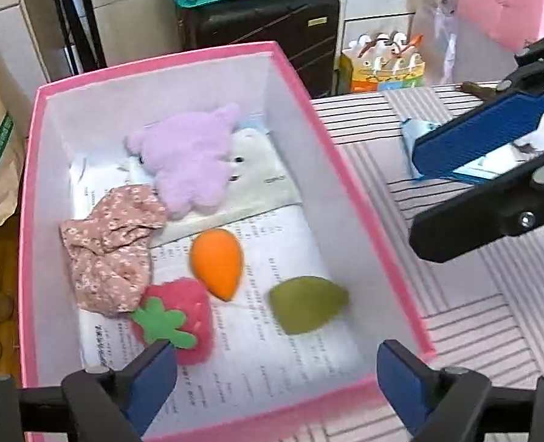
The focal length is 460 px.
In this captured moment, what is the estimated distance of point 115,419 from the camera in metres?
0.075

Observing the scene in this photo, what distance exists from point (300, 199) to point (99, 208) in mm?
158

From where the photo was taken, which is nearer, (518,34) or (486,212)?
(486,212)

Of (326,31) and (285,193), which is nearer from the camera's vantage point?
(285,193)

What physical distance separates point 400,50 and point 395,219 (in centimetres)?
102.3

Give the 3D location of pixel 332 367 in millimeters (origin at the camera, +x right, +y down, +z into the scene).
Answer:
(41, 99, 296)

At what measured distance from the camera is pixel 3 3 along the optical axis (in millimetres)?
880

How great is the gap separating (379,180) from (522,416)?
339 millimetres

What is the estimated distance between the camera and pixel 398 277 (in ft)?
0.754

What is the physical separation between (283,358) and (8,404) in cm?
24.3

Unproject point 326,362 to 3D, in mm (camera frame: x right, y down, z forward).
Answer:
(37, 96, 298)

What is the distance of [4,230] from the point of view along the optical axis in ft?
3.683

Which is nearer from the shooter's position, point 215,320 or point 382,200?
point 215,320

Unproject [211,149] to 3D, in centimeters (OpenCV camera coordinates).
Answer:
(-4.7, -5.6, 35.4)

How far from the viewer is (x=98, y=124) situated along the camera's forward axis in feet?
1.186

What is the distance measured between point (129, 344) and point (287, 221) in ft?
0.513

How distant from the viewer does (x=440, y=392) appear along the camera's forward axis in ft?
0.312

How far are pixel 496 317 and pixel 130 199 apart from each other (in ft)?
0.972

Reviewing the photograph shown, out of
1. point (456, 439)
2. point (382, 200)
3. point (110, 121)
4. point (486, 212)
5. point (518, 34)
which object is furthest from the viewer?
point (518, 34)

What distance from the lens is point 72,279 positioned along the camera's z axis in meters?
0.312

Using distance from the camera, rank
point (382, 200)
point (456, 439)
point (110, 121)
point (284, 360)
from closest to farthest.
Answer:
point (456, 439), point (284, 360), point (110, 121), point (382, 200)

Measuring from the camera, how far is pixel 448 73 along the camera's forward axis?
1.255 meters

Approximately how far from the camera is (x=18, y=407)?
0.237 feet
